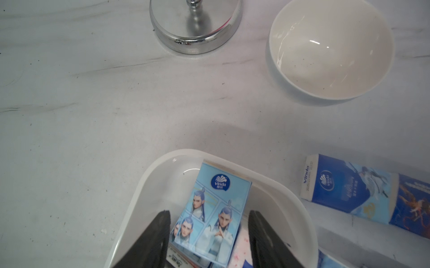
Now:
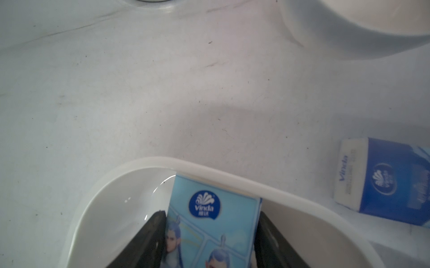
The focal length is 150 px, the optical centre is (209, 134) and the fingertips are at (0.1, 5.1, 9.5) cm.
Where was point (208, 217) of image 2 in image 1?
[222, 189]
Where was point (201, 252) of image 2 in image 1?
[216, 208]
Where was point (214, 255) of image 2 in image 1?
[224, 210]
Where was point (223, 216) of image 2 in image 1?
[231, 189]
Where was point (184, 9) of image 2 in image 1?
[207, 60]
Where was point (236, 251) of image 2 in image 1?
[236, 209]
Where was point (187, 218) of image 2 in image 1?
[209, 189]
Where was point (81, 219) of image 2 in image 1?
[141, 188]
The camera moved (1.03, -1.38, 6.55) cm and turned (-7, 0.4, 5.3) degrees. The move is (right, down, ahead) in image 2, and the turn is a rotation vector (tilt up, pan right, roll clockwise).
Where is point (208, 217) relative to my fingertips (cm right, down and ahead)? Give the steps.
Match in image 1: (222, 189)
Lens distortion: small
Corrected for the turn = (222, 189) rotated by (7, -0.4, -5.3) degrees = (225, 168)
Parallax in y = 168 − 217 = -49 px
Pixels from centre = 168 − 134 = 34 px
Depth = (focal length × move down − pixels from centre × move ahead) / parallax = (150 × (-1.38) − 34 × 6.55) / (-49) = (-207 − 222.7) / (-49) = -429.7 / (-49) = 8.8 cm
Right of the camera ≈ -0.1 cm
Down from the camera ≈ 4.5 cm
From the fingertips = (right, down, depth) − fingertips = (-0.1, 4.5, 8.8) − (0.1, 5.1, 9.5) = (-0.2, -0.6, -0.7) cm
If I closed now, would that point be between the fingertips? yes
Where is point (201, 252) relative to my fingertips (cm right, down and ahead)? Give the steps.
Match in image 1: (216, 208)
Lens distortion: small
Corrected for the turn = (216, 208) rotated by (7, -0.4, -5.3) degrees = (220, 186)
Parallax in y = 186 − 252 = -66 px
Pixels from centre = 186 − 134 = 52 px
Depth = (focal length × move down − pixels from centre × move ahead) / parallax = (150 × (-1.38) − 52 × 6.55) / (-66) = (-207 − 340.6) / (-66) = -547.6 / (-66) = 8.3 cm
Right of the camera ≈ -0.5 cm
Down from the camera ≈ 6.1 cm
From the fingertips = (right, down, depth) − fingertips = (-0.5, 6.1, 8.3) − (0.1, 5.1, 9.5) = (-0.6, 1.0, -1.2) cm
If I closed now, would that point be between the fingertips? yes
